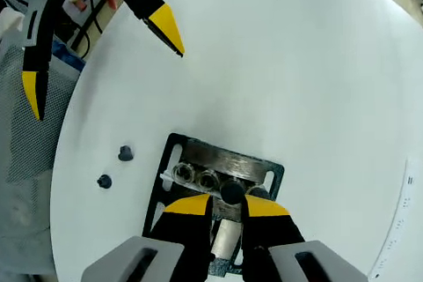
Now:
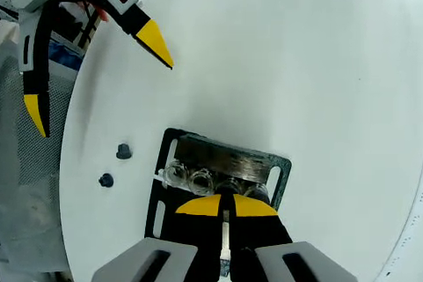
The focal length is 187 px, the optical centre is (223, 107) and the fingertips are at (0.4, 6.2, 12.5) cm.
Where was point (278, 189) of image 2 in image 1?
[272, 191]
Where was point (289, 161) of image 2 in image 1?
[282, 167]
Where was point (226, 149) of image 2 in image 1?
[229, 152]
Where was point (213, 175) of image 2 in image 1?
[218, 175]
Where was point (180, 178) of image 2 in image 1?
[186, 178]
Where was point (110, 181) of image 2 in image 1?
[108, 182]
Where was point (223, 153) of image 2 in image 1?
[226, 156]
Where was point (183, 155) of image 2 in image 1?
[190, 157]
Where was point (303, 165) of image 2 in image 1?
[295, 169]
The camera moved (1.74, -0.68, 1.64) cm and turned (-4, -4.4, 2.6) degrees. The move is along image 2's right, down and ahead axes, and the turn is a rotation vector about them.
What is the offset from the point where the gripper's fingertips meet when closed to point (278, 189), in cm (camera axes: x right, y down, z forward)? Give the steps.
In image 1: (272, 191)
Lens distortion: large, but it has little effect on this depth
Without the rotation = (272, 191) rotated by (4, 4.4, -2.6) degrees = (290, 175)
Parallax in y = 175 − 189 = -14 px
Pixels from centre = 175 − 107 = 68 px
Depth = (focal length × move down − pixels from centre × move ahead) ÷ parallax = (187 × (-0.68) − 68 × 1.64) ÷ (-14) = (-127.16 − 111.52) ÷ (-14) = -238.68 ÷ (-14) = 17.0 cm
Right of the camera ≈ 5.6 cm
Down from the camera ≈ 8.4 cm
From the fingertips = (right, down, depth) − fingertips = (5.6, 8.4, 17.0) − (0.4, 6.2, 12.5) = (5.2, 2.2, 4.5) cm
Between the fingers? no
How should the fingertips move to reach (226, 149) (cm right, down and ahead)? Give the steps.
In image 1: (229, 152)
Lens distortion: small
Without the rotation = (229, 152) rotated by (4, 4.4, -2.6) degrees = (245, 138)
Parallax in x = 245 − 226 = 19 px
Pixels from centre = 245 − 223 = 22 px
Depth = (focal length × move right − pixels from centre × move ahead) ÷ parallax = (187 × 1.74 − 22 × 1.64) ÷ 19 = (325.38 − 36.08) ÷ 19 = 289.3 ÷ 19 = 15.2 cm
Right of the camera = (x − centre x) × depth ÷ focal length = (226 − 223) × 15.2 ÷ 187 = 0.2 cm
Down from the camera = (y − centre y) × depth ÷ focal length = (149 − 107) × 15.2 ÷ 187 = 3.4 cm
From the fingertips = (right, down, depth) − fingertips = (0.2, 3.4, 15.2) − (0.4, 6.2, 12.5) = (-0.2, -2.8, 2.7) cm
Between the fingers? no
